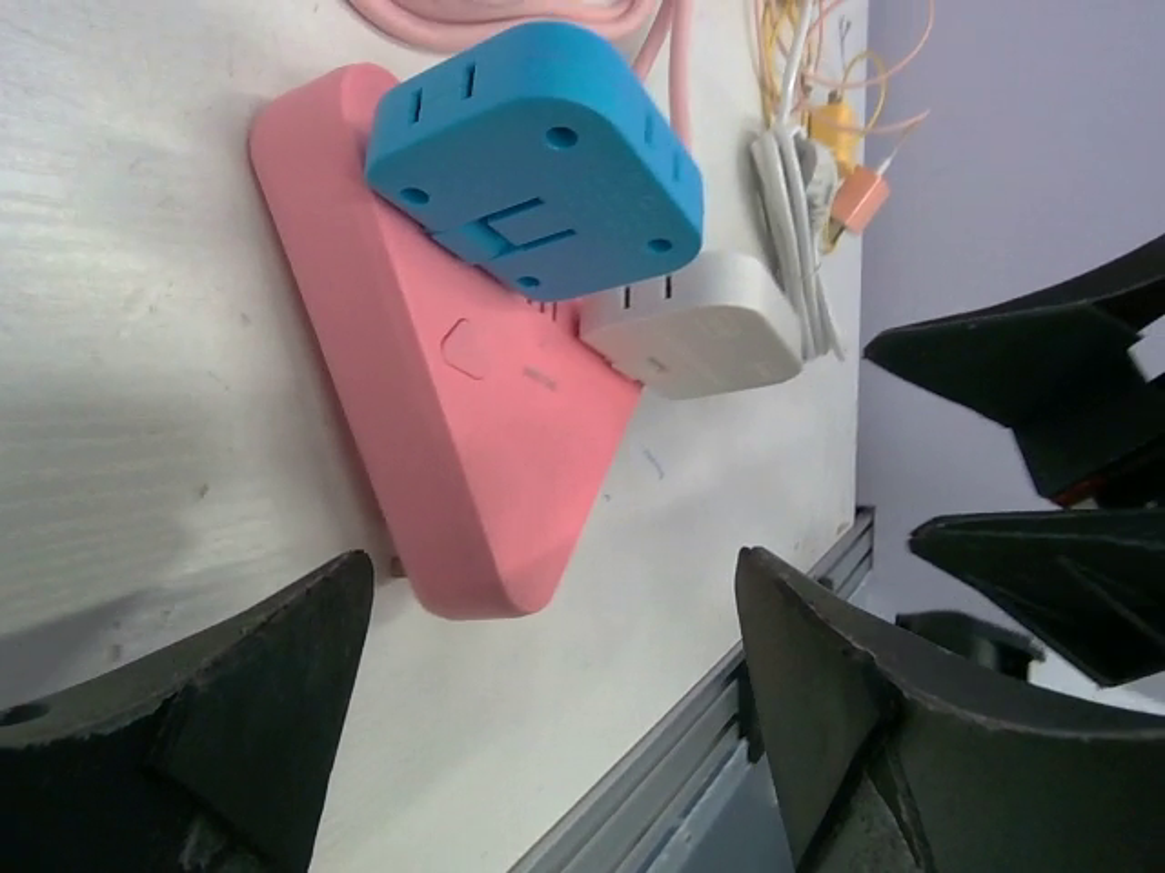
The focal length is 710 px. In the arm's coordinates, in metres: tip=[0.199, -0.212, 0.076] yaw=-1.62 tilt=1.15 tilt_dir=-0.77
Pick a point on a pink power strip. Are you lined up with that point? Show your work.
Pink power strip: pixel (486, 419)
Where the gripper would land, going straight down: (432, 538)
Offset right in the image ≈ 0.012 m
Offset up in the image ≈ 0.028 m
Image right, in the arm's axes = (cos(yaw), sin(yaw)) = (cos(-1.62), sin(-1.62)) = (-0.049, -0.999)
Image up, in the arm's axes = (-sin(yaw), cos(yaw)) = (0.999, -0.049)
Move = offset right × image right + offset up × image up = 0.012 × (-0.049, -0.999) + 0.028 × (0.999, -0.049) = (0.027, -0.013) m
Goal = tip + move = (0.199, -0.212) + (0.027, -0.013) = (0.226, -0.225) m
Distance to move = √(0.027² + (-0.013)²) = 0.030 m
Lined up (within 0.02 m)? 0.030 ≥ 0.02, so no
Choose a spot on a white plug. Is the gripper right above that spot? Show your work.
White plug: pixel (710, 328)
Where the gripper would land, going straight down: (432, 538)
Offset right in the image ≈ 0.067 m
Offset up in the image ≈ 0.052 m
Image right, in the arm's axes = (cos(yaw), sin(yaw)) = (cos(-1.62), sin(-1.62)) = (-0.049, -0.999)
Image up, in the arm's axes = (-sin(yaw), cos(yaw)) = (0.999, -0.049)
Move = offset right × image right + offset up × image up = 0.067 × (-0.049, -0.999) + 0.052 × (0.999, -0.049) = (0.049, -0.069) m
Goal = tip + move = (0.199, -0.212) + (0.049, -0.069) = (0.248, -0.281) m
Distance to move = √(0.049² + (-0.069)²) = 0.085 m
Lined up (within 0.02 m)? 0.085 ≥ 0.02, so no
